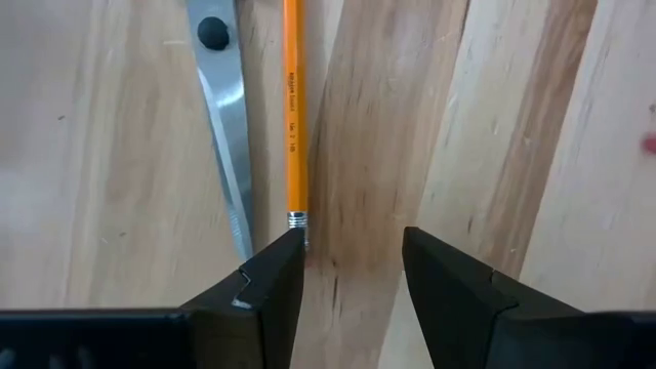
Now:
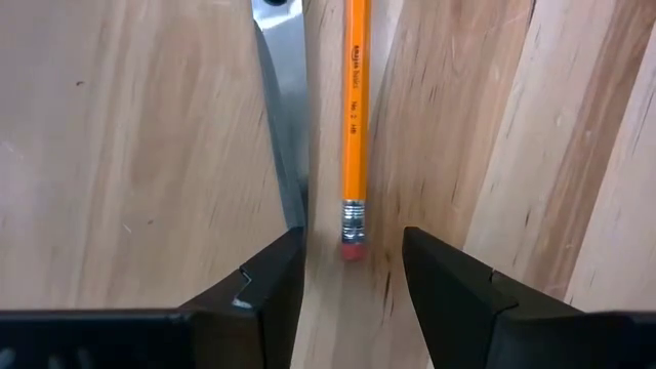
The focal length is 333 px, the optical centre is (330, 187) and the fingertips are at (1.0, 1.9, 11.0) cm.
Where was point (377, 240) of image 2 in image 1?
[322, 247]
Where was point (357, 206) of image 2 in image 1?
[300, 217]
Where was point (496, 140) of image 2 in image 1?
[434, 151]
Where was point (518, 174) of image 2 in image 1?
[457, 182]
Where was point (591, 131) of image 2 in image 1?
[531, 138]
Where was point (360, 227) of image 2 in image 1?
[304, 235]
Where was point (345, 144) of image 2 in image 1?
[287, 161]
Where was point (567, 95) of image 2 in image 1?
[503, 104]
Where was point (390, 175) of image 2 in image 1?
[332, 188]
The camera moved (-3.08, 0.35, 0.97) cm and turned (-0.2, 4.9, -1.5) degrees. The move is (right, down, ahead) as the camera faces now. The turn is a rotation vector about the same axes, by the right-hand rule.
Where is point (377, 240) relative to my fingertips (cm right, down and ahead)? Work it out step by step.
In image 1: (322, 247)
Lens distortion: small
With the camera's turn undone = (322, 247) rotated by (0.2, -4.9, 1.5) degrees = (292, 246)
Disparity in x = 292 - 377 = -85 px
Pixels from centre = 292 - 330 = -38 px
Depth = (focal length * move right - pixels from centre * move ahead) / disparity = (333 * (-3.08) - (-38) * 0.97) / (-85) = (-1025.64 - (-36.86)) / (-85) = -988.78 / (-85) = 11.6 cm
Right of the camera = (x - centre x) * depth / focal length = (377 - 330) * 11.6 / 333 = 1.6 cm
Down from the camera = (y - centre y) * depth / focal length = (240 - 187) * 11.6 / 333 = 1.8 cm
Offset = (right, down, depth) - fingertips = (1.6, 1.8, 11.6) - (1.0, 1.9, 11.0) = (0.6, -0.1, 0.6) cm
Between the fingers? maybe
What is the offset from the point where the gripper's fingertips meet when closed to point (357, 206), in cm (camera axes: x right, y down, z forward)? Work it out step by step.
In image 1: (300, 217)
Lens distortion: small
With the camera's turn undone = (300, 217) rotated by (0.2, -4.9, 1.5) degrees = (270, 215)
Disparity in x = 270 - 357 = -87 px
Pixels from centre = 270 - 330 = -60 px
Depth = (focal length * move right - pixels from centre * move ahead) / disparity = (333 * (-3.08) - (-60) * 0.97) / (-87) = (-1025.64 - (-58.2)) / (-87) = -967.44 / (-87) = 11.1 cm
Right of the camera = (x - centre x) * depth / focal length = (357 - 330) * 11.1 / 333 = 0.9 cm
Down from the camera = (y - centre y) * depth / focal length = (206 - 187) * 11.1 / 333 = 0.6 cm
Offset = (right, down, depth) - fingertips = (0.9, 0.6, 11.1) - (1.0, 1.9, 11.0) = (-0.1, -1.3, 0.1) cm
Between the fingers? maybe
